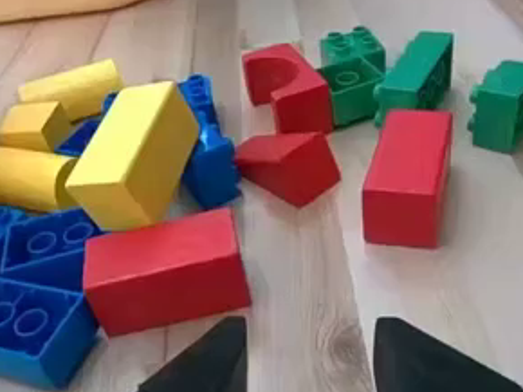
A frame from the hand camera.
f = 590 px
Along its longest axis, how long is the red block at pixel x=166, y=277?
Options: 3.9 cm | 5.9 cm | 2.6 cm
5.9 cm
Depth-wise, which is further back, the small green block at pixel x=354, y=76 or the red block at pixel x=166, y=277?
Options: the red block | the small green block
the small green block
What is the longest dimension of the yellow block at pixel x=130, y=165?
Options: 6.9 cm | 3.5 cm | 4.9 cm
6.9 cm
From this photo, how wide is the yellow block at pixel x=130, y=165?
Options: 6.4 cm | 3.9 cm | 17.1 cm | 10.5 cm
3.9 cm
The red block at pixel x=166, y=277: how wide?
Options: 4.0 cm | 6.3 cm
4.0 cm
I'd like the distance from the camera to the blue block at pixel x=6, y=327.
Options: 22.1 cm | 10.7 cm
22.1 cm
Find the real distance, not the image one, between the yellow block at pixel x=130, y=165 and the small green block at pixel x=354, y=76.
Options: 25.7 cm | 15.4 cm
15.4 cm
